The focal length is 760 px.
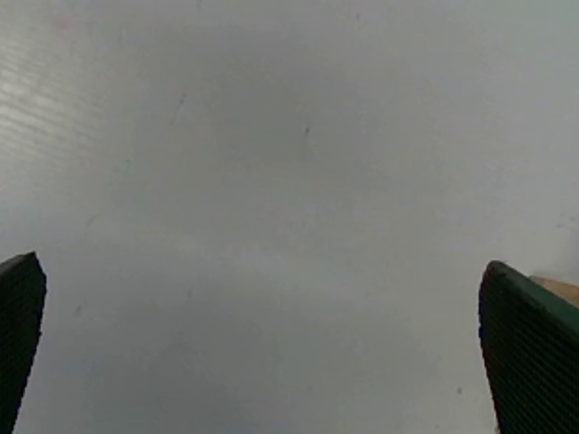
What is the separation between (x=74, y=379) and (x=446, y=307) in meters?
0.193

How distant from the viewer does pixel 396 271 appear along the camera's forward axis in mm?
395

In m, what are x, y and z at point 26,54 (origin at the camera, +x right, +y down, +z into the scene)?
(-0.116, -0.071, 0.327)

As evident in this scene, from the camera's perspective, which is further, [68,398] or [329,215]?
[329,215]

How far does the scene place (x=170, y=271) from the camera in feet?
1.162

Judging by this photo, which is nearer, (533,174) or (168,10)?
(168,10)

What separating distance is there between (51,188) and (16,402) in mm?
209

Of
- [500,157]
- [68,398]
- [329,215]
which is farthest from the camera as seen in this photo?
[500,157]

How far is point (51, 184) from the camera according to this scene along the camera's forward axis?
334mm

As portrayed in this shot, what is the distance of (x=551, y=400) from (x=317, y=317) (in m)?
0.274

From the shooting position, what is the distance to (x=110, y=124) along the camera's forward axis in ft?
1.120

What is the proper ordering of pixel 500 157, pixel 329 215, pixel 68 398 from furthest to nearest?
pixel 500 157, pixel 329 215, pixel 68 398

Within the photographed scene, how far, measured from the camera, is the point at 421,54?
394 millimetres

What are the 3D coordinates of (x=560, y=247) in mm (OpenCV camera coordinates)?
(154, 17, 430)

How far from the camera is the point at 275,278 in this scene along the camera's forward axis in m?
0.372

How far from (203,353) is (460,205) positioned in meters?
0.157

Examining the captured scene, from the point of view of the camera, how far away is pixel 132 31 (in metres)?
0.343

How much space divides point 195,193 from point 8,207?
8.3 cm

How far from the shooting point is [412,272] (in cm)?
39.8

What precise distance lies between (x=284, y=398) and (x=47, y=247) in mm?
136

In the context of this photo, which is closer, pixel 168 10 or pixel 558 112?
pixel 168 10

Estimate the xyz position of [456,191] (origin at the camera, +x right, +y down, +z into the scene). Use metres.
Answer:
(0.089, -0.014, 0.405)

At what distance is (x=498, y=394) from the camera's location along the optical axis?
5.28 inches
